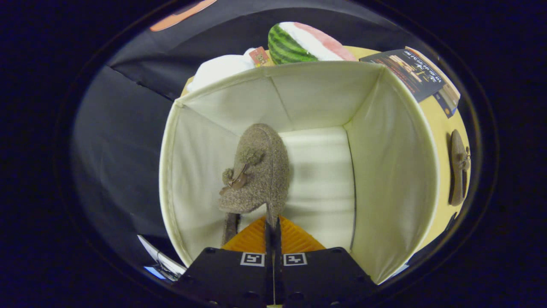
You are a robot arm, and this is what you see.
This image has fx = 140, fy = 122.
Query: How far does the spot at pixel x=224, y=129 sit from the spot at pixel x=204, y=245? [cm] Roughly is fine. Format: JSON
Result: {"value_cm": 17}
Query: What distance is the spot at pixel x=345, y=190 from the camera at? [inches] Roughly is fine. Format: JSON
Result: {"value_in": 8}
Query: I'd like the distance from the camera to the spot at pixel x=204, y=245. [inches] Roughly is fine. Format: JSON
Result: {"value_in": 4}
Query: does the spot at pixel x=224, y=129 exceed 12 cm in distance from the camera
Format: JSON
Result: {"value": true}
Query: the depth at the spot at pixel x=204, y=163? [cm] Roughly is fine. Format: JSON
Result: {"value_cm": 13}
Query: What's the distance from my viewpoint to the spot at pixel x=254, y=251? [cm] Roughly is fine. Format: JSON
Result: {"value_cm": 7}
